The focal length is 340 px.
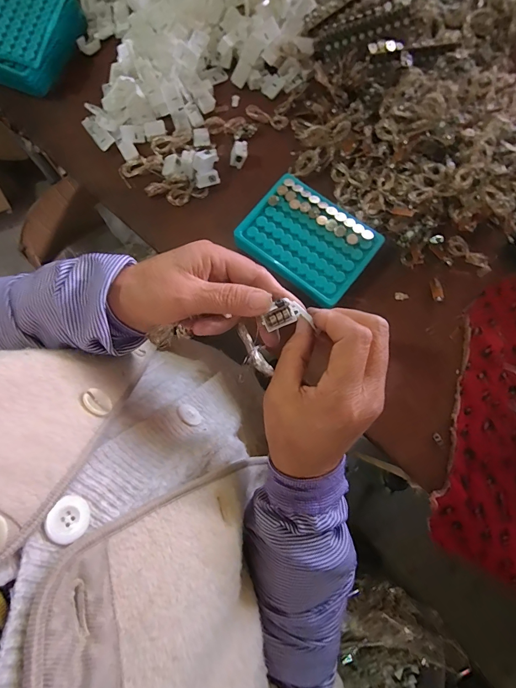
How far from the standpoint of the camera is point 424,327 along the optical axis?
380 millimetres

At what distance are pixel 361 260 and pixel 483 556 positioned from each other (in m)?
0.310

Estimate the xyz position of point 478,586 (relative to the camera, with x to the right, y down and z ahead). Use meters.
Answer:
(0.337, 0.370, 0.538)

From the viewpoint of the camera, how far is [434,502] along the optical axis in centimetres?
34.0

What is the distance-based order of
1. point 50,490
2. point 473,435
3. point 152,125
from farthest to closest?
1. point 152,125
2. point 473,435
3. point 50,490

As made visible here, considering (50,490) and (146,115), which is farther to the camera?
(146,115)

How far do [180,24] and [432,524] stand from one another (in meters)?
0.639

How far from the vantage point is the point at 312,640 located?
10.72 inches

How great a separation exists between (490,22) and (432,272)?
315mm

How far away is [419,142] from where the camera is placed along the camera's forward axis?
1.237 feet

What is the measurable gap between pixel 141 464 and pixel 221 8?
1.781 ft

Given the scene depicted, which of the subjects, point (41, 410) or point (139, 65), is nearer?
point (41, 410)

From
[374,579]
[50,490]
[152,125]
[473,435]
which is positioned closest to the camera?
[50,490]

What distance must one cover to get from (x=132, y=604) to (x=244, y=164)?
0.433 meters

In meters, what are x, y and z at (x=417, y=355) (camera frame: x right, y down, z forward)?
(0.173, 0.012, 0.376)

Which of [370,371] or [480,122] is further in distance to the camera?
[480,122]

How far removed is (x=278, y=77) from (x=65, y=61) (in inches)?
11.40

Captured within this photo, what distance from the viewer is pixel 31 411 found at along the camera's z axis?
0.709 ft

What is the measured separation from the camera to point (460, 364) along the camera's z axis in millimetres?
366

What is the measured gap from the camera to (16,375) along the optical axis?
22.2 centimetres

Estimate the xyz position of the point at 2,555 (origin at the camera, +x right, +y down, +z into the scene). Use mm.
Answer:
(-124, 102, 168)

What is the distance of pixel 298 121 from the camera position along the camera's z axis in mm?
437

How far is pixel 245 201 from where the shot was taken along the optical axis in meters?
0.429
